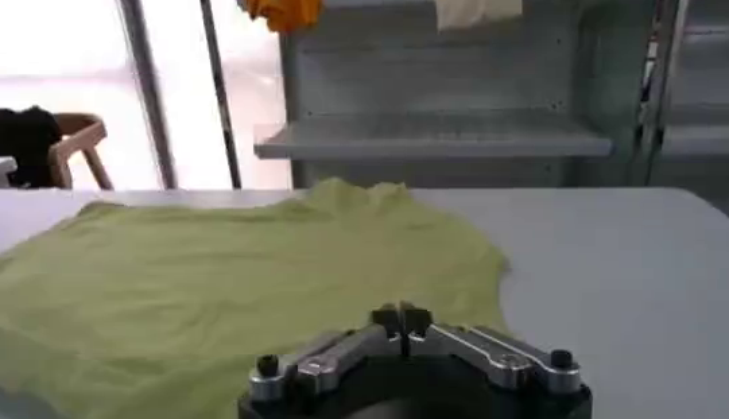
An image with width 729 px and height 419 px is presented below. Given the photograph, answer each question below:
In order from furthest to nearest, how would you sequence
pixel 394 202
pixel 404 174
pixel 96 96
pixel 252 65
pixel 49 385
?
1. pixel 96 96
2. pixel 252 65
3. pixel 404 174
4. pixel 394 202
5. pixel 49 385

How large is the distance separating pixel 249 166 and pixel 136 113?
1.846 ft

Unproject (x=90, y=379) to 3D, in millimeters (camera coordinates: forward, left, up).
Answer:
(291, 176, -109)

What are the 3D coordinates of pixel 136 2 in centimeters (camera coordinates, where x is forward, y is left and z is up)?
(177.2, 87.1, 79.4)

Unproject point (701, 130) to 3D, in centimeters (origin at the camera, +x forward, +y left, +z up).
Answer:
(105.7, -83.6, 19.8)

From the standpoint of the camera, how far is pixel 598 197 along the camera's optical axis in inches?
21.32

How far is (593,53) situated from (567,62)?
4.69 inches

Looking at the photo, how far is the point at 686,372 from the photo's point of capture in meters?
0.26

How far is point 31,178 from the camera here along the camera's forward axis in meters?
1.81

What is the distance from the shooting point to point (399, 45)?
1399 mm

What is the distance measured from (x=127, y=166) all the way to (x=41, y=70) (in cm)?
51.0

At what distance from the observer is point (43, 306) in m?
0.39

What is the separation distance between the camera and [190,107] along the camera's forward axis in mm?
1870

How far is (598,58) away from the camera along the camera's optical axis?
116.3cm

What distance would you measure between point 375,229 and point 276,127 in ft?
3.18

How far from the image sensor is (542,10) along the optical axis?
4.244 feet

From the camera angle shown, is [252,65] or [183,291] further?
[252,65]

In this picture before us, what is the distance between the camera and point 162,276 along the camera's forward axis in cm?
42.1

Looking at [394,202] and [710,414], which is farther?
[394,202]

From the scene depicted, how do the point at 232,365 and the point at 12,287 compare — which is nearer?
the point at 232,365

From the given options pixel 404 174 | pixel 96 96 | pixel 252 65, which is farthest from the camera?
pixel 96 96

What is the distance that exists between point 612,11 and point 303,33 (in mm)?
886

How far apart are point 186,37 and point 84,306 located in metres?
1.64
